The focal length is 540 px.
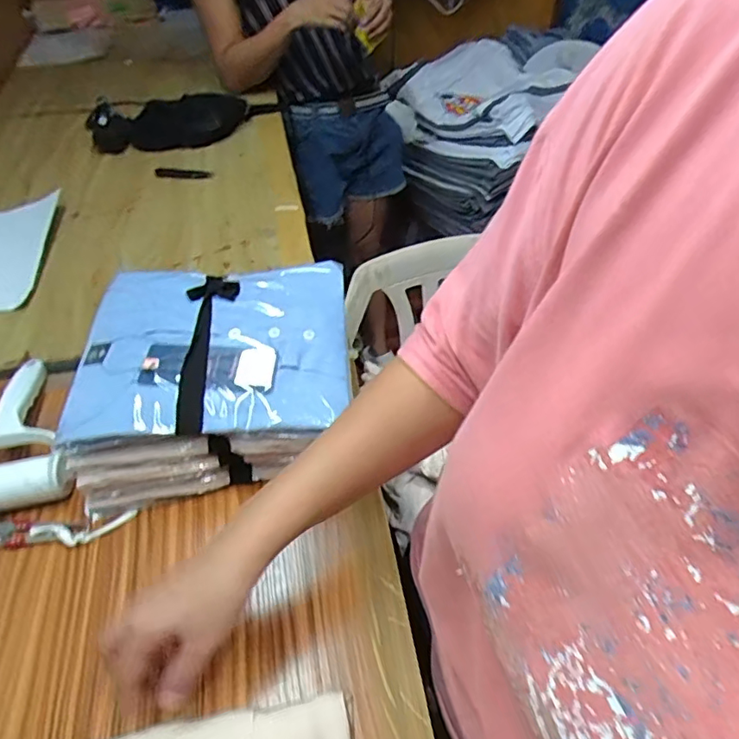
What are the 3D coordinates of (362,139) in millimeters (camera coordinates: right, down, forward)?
(-18, -578, 1364)

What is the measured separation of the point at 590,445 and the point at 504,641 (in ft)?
0.311

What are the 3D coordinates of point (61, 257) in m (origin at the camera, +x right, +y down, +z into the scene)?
(-0.401, -0.146, 0.707)

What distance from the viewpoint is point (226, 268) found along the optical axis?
75.8 cm

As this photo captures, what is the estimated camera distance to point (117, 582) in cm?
48.2

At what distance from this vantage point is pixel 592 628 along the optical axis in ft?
0.649

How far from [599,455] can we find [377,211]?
54.28 inches

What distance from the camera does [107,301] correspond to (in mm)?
551

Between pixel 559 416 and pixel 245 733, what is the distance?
32.0 centimetres

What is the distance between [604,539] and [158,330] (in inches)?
17.34

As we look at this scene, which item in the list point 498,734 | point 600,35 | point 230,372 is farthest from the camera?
point 600,35

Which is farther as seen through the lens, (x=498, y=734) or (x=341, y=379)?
(x=341, y=379)

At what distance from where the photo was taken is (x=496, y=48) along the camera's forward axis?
67.72 inches

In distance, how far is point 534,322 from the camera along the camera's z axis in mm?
220

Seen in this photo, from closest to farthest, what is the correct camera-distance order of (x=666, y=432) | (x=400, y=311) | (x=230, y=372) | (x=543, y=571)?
(x=666, y=432) < (x=543, y=571) < (x=230, y=372) < (x=400, y=311)

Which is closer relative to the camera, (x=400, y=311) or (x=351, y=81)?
(x=400, y=311)

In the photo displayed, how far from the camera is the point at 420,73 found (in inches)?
65.95

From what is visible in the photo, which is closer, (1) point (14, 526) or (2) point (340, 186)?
(1) point (14, 526)

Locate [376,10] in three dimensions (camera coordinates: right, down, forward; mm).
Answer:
(15, -710, 1074)

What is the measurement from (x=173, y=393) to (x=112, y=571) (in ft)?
0.558

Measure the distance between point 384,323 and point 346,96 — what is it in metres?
0.705

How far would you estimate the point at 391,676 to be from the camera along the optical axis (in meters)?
0.419

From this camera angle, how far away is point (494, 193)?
58.20 inches
